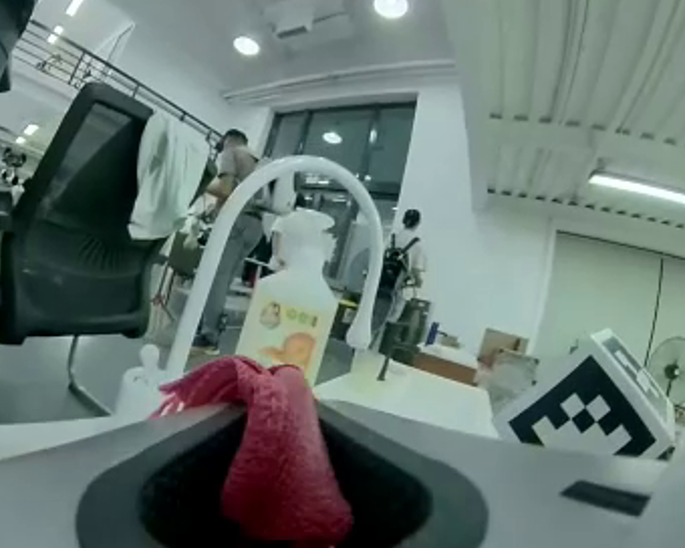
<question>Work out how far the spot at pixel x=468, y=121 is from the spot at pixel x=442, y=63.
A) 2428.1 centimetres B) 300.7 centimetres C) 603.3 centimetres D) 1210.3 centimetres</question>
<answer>B</answer>
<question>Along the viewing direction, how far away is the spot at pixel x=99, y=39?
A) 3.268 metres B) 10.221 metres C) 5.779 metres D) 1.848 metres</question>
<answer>A</answer>
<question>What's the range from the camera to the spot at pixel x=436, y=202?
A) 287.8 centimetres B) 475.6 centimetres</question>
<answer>B</answer>
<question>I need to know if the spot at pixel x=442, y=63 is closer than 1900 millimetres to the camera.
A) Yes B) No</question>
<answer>B</answer>
